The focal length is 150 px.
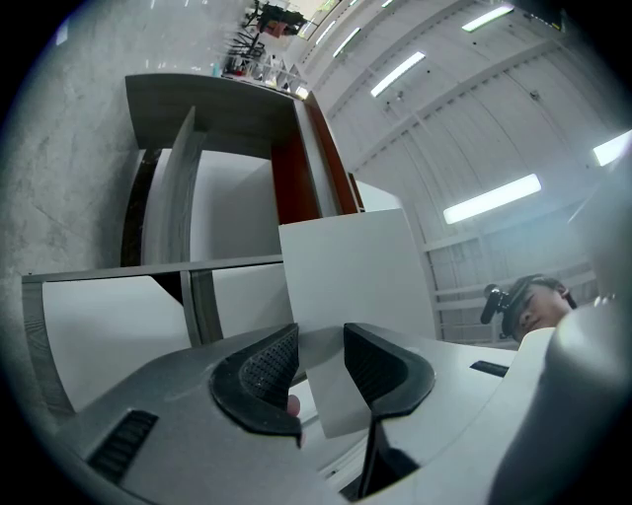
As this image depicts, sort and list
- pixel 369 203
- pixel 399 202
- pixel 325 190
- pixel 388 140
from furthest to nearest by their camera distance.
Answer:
1. pixel 388 140
2. pixel 399 202
3. pixel 369 203
4. pixel 325 190

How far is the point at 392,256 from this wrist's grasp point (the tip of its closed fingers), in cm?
7.3

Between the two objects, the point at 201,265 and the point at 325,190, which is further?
the point at 325,190

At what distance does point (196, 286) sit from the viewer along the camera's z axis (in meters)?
0.18

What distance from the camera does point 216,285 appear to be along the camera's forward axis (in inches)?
7.21

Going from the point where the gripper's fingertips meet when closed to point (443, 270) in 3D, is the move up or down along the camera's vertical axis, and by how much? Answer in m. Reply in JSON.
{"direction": "down", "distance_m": 0.242}

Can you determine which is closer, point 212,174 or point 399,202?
point 212,174

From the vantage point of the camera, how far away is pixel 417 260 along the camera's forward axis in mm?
120

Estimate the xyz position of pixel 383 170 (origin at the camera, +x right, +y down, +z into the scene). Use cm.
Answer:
(123.8, -155.1, 253.6)

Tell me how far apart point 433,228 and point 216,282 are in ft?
8.38

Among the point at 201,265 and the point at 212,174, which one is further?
the point at 212,174

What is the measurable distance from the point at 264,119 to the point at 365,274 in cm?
71.9

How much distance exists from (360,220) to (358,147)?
374.8 centimetres

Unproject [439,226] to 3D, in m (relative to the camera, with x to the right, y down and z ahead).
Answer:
(1.772, -0.355, 1.826)

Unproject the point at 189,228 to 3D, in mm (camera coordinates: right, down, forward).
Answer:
(-401, -68, 371)

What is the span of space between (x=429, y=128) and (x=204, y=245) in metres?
3.25

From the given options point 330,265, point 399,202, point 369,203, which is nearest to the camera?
point 330,265

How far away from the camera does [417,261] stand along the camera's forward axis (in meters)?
0.12

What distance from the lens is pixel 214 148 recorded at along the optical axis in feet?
1.75

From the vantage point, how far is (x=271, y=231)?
692 mm

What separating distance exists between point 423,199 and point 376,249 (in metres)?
2.58

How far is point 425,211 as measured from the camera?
1.99m

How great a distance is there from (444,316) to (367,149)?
10.532 feet

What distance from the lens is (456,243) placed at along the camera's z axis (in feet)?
5.05

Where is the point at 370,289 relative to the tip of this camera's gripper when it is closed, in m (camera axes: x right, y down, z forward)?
(0.033, -0.022, 0.004)

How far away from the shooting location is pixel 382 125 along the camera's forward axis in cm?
239.1

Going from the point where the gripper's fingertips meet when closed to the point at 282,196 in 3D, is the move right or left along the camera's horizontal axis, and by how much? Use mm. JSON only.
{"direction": "left", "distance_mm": 157}
